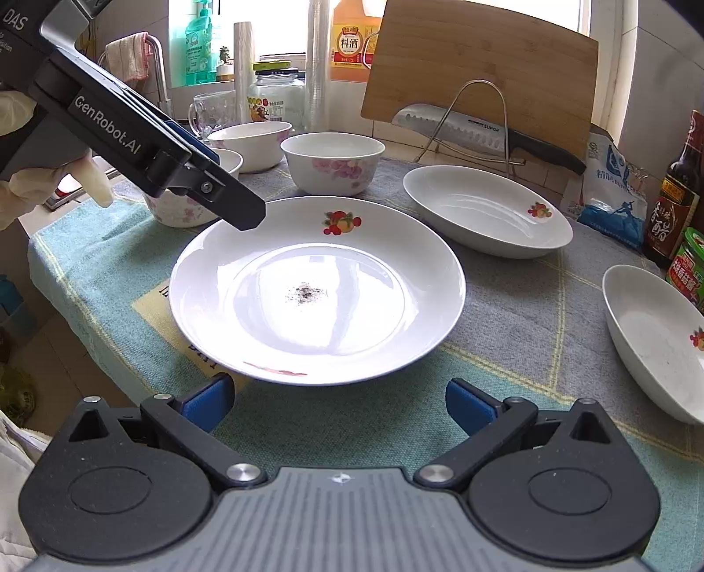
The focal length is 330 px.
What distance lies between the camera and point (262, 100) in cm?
50.3

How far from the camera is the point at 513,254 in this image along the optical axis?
0.24 m

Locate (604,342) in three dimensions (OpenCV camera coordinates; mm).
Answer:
(207, 32, 195)

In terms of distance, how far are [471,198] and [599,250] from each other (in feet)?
0.58

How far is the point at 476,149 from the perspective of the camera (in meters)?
0.41

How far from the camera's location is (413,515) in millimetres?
44

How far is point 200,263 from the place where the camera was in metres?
0.20

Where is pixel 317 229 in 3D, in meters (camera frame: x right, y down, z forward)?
(-0.020, -0.059, 0.263)

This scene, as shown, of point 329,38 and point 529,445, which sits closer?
point 529,445

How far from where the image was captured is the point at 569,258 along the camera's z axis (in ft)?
0.93

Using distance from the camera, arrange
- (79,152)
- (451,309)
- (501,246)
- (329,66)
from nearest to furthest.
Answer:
(79,152)
(451,309)
(501,246)
(329,66)

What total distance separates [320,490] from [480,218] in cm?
32.8

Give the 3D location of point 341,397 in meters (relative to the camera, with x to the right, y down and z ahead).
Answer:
(0.000, 0.050, 0.165)

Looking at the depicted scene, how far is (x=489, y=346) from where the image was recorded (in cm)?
19.4

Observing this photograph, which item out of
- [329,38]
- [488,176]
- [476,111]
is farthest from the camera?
[329,38]

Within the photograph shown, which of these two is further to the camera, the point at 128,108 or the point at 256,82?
the point at 256,82

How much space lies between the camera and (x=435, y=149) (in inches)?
20.21

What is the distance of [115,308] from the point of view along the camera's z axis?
8.04 inches

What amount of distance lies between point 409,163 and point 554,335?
34.0 centimetres

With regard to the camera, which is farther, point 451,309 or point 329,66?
point 329,66

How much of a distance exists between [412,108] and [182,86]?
0.72m

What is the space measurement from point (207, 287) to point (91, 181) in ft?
0.33

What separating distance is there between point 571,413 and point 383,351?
0.367 feet
